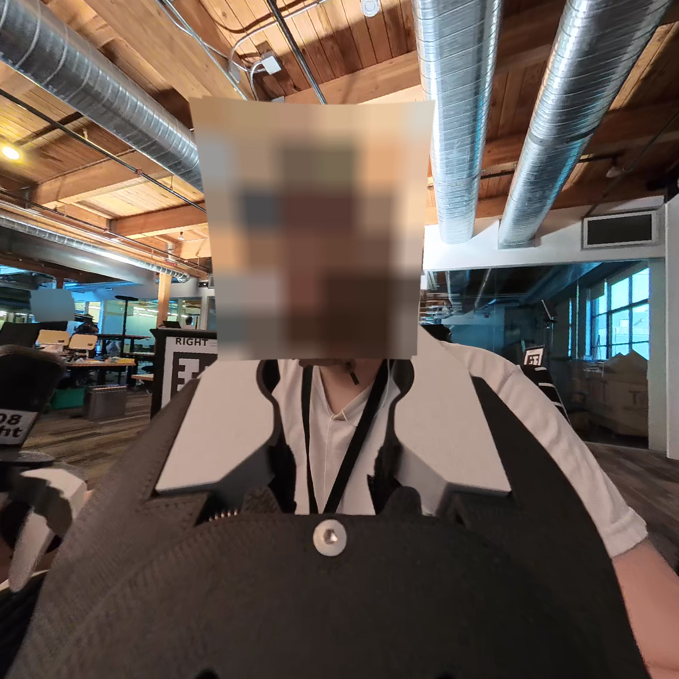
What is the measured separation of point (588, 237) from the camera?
3.780 m

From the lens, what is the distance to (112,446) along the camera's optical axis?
269.0cm

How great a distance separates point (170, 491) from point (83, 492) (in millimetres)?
188

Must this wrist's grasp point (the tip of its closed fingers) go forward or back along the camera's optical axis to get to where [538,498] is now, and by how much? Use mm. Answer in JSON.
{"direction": "back", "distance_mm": 93}

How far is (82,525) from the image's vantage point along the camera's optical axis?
5.6 cm

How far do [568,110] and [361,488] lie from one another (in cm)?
281.4

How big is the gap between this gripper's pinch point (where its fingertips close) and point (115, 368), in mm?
5608

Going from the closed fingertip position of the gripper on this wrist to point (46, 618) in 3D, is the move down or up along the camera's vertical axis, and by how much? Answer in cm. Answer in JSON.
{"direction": "down", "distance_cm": 5.8}

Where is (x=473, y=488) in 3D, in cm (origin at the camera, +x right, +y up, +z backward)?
(2.9, -3.2, -6.1)

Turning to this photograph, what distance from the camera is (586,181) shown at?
3.730m

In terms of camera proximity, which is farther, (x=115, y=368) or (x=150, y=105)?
(x=115, y=368)

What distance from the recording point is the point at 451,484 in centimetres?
6.2

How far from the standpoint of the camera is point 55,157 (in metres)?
3.896

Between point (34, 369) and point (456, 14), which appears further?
point (456, 14)

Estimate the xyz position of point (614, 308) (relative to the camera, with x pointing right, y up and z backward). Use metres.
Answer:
(4.287, 0.483, -4.447)

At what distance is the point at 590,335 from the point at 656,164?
254.8cm

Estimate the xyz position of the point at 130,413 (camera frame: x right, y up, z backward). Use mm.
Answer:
(-2883, -1016, -3926)

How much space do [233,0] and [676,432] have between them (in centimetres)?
573.0

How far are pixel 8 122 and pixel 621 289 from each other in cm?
840.1

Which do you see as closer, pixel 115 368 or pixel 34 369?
pixel 34 369

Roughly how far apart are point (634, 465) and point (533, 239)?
2.950 metres

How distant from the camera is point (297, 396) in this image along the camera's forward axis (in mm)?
406

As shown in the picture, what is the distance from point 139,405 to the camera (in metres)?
4.312

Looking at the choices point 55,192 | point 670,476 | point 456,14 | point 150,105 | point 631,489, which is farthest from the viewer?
point 55,192

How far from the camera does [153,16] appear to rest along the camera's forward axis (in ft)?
5.814

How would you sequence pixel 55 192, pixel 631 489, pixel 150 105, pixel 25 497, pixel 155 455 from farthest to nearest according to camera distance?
1. pixel 55 192
2. pixel 631 489
3. pixel 150 105
4. pixel 25 497
5. pixel 155 455

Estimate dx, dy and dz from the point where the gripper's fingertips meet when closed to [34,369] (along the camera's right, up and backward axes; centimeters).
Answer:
(-25.1, -3.9, -8.2)
